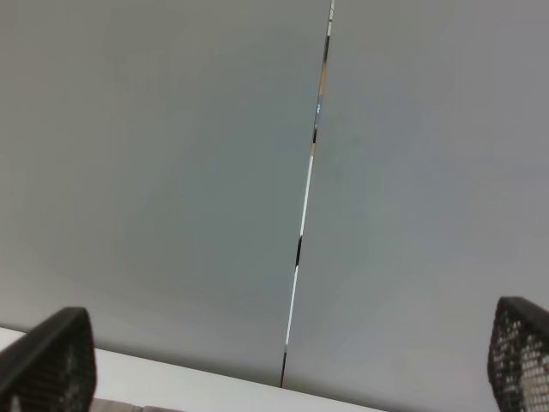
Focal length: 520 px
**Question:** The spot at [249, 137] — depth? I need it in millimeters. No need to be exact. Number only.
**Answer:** 543

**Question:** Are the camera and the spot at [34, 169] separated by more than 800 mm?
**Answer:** No.

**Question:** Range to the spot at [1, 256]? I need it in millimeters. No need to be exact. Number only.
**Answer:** 665

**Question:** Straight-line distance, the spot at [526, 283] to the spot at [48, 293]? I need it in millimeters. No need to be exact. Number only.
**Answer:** 577

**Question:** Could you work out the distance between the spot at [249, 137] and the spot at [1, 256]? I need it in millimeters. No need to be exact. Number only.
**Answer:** 366

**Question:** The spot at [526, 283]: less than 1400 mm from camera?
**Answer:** Yes.

